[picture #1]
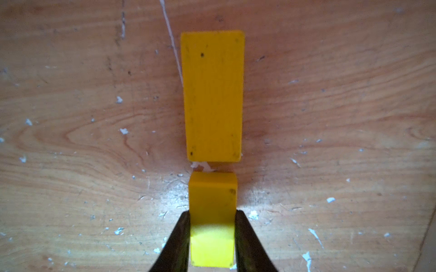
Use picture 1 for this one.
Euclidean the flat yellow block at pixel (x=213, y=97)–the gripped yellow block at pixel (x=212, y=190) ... 1.9 inches
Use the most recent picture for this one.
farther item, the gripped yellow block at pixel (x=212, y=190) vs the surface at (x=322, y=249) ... the surface at (x=322, y=249)
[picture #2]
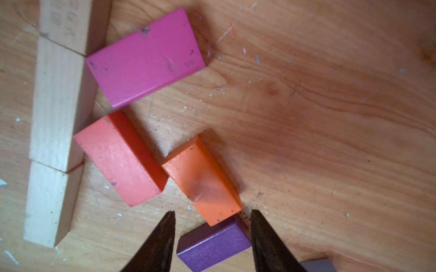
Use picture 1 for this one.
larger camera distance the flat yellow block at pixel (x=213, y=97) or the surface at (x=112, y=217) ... the surface at (x=112, y=217)
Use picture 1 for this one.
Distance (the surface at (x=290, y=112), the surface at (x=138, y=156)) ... 3.9 inches
